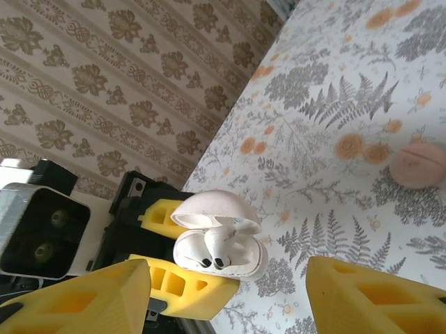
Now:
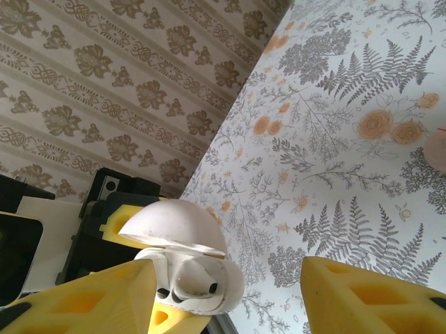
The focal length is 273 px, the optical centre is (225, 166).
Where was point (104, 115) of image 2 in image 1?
[96, 131]
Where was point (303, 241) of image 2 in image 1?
[285, 252]
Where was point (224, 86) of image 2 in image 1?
[212, 109]
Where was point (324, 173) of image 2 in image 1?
[305, 189]
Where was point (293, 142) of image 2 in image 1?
[277, 161]
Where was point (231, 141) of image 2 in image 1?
[218, 160]
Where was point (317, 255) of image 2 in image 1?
[298, 264]
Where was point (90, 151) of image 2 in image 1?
[80, 165]
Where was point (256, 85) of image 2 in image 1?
[244, 109]
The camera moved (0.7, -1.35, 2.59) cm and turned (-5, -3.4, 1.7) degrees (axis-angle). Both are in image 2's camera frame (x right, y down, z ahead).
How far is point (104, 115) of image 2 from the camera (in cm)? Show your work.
Match in image 1: (96, 131)
Lens distortion: small
Without the rotation = (96, 131) rotated by (5, 3.4, -1.7) degrees = (112, 111)
Shift in x = 112 − 104 = 8 px, too small to triangulate
Depth ≈ 60.0 cm
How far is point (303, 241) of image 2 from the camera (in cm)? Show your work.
Match in image 1: (285, 252)
Lens distortion: small
Without the rotation = (285, 252) rotated by (5, 3.4, -1.7) degrees = (303, 226)
Shift in y = 226 − 241 = -15 px
Pixels from centre = 226 − 166 = 60 px
Depth = (focal length × move down − pixels from centre × move ahead) / shift = (273 × (-1.35) − 60 × 2.59) / (-15) = (-368.55 − 155.4) / (-15) = -523.95 / (-15) = 34.9 cm
